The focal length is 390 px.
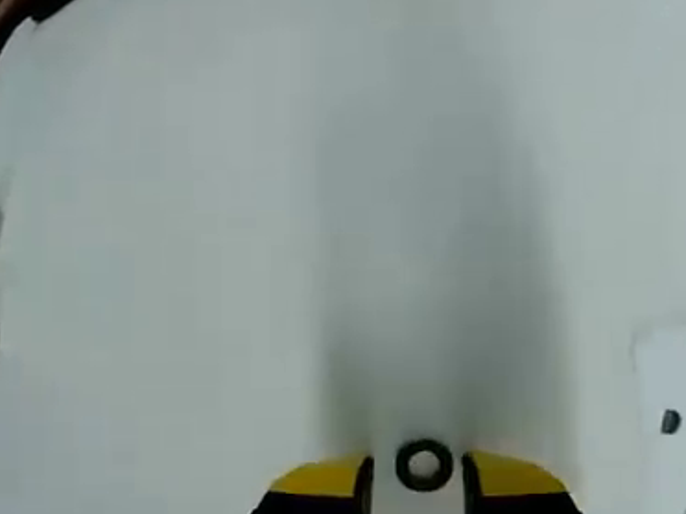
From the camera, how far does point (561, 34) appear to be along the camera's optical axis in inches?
6.33

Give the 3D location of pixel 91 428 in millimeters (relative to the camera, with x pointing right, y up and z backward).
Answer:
(-121, -75, -142)

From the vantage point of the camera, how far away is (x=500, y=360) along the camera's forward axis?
0.405 ft

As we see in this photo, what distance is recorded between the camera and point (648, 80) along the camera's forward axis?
14.6 cm

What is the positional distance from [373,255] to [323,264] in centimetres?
1.9

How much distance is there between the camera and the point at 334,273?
142mm

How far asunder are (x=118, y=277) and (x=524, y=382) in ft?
0.571

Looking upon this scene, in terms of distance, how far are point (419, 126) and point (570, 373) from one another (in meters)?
0.114

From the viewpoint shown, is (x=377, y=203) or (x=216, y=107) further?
(x=216, y=107)

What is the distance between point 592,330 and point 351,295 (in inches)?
3.57

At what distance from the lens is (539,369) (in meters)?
0.120

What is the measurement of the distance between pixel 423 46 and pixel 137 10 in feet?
0.753

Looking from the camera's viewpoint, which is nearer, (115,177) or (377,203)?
(377,203)

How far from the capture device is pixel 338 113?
16.2 centimetres

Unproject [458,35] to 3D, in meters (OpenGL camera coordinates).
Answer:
(0.053, 0.112, -0.167)

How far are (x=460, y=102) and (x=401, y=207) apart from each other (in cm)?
5.7

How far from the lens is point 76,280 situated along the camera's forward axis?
0.537ft

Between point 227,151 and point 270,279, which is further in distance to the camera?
point 227,151

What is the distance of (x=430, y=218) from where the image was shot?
14.2cm

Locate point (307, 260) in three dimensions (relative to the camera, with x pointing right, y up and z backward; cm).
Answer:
(-1.3, -0.1, -14.5)

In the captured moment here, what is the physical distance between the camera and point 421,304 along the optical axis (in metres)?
0.134
